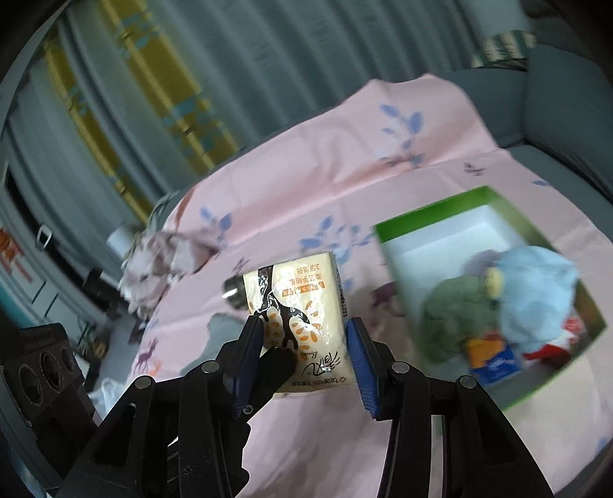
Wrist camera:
- Report the depth value at point (403, 354). (in cm) Number only.
= 24.0
- Tell me: the cream tissue pack near (303, 307) or the green box near (433, 215), which is nearer the camera?
= cream tissue pack
- How much distance lies between the green plush toy near (456, 314) and the cream tissue pack near (303, 307), point to point? (in cm) Number only.
= 16.0
- Which is farther away in this picture, point (315, 406) or the green plush toy near (456, 314)?
= point (315, 406)
- Which is nearest the camera out of point (337, 403) and point (209, 245)?
= point (337, 403)
- How much depth separates point (345, 369) from point (297, 86)? (in cm) Number only.
= 66.2
- Depth to point (308, 426), please. (in cm) Number only.
= 22.8
- Using depth, how far is point (308, 426) from the green box near (433, 215)? (in cm) Number only.
= 31.9
